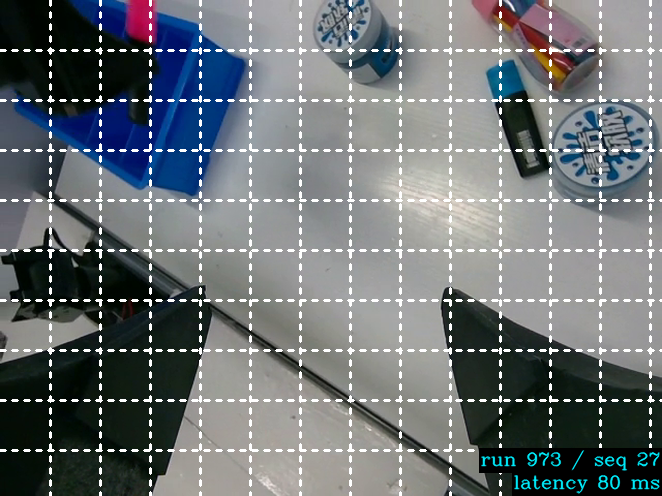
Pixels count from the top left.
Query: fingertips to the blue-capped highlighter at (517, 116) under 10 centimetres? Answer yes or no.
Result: No
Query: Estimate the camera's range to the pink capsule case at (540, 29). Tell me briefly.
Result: About 32.3 centimetres from the camera.
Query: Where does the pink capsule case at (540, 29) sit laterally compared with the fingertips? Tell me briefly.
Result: Best guess: 16.5 centimetres to the right.
